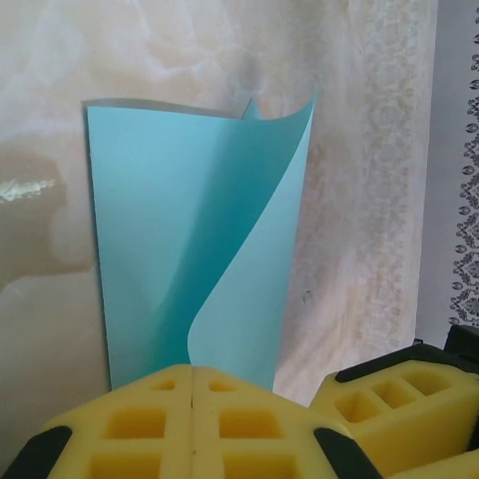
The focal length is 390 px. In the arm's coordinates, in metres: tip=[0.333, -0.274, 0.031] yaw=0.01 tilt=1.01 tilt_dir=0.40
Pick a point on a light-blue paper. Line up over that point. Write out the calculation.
Light-blue paper: pixel (177, 249)
Going straight down, the gripper lands at: (149, 371)
Gap right in the picture ≈ 0.008 m
Gap up in the picture ≈ 0.031 m
Picture right, in the arm's axes = (cos(yaw), sin(yaw)) = (cos(0.01), sin(0.01)) = (1.000, 0.010)
Picture up, in the arm's axes = (-sin(yaw), cos(yaw)) = (-0.010, 1.000)
Move = gap right × picture right + gap up × picture up = 0.008 × (1.000, 0.010) + 0.031 × (-0.010, 1.000) = (0.008, 0.031) m
Target = tip + move = (0.333, -0.274) + (0.008, 0.031) = (0.341, -0.243) m
Length of the move = √(0.008² + 0.031²) = 0.032 m
Lined up before moving (within 0.02 m)? 0.032 ≥ 0.02, so no
